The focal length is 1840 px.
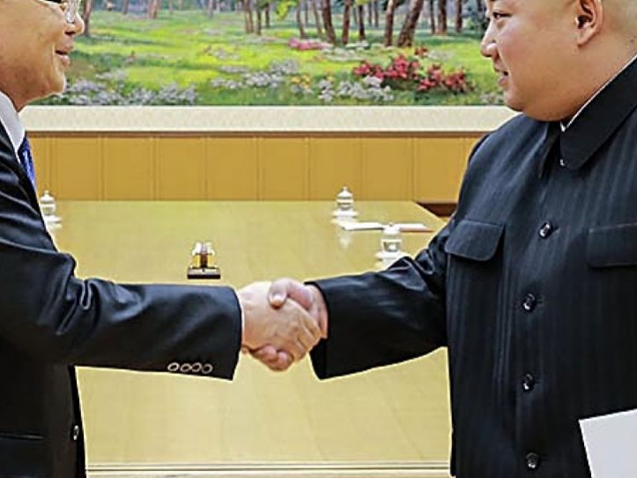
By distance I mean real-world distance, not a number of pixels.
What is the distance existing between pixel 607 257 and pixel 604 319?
71mm

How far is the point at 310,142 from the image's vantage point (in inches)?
577

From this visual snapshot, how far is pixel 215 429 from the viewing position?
3.25m

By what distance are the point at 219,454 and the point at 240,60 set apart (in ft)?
39.0

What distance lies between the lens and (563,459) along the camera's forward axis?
2.13 metres

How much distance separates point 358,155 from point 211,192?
3.94 feet

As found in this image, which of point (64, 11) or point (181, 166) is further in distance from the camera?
point (181, 166)

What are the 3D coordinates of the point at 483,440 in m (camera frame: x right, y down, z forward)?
(0.20, 0.24, 2.23)

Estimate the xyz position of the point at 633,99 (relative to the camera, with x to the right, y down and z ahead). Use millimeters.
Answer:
(374, -166, 2188)

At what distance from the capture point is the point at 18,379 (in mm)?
2344

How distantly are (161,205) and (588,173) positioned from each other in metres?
6.62

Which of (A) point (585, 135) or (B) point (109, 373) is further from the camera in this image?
(B) point (109, 373)

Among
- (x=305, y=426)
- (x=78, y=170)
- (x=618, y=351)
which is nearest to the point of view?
(x=618, y=351)

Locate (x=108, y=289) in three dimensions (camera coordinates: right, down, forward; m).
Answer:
(-0.28, 0.07, 2.44)

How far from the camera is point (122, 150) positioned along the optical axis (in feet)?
47.8

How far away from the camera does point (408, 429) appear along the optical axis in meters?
3.22

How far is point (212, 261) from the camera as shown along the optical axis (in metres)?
5.81

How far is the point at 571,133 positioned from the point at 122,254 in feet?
13.8

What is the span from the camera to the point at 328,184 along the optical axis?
48.0 feet

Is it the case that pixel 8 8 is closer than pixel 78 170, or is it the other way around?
pixel 8 8

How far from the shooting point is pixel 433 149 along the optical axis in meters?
14.7

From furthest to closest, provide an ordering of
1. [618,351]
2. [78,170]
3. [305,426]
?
[78,170], [305,426], [618,351]

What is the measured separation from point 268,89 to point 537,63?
41.5 feet
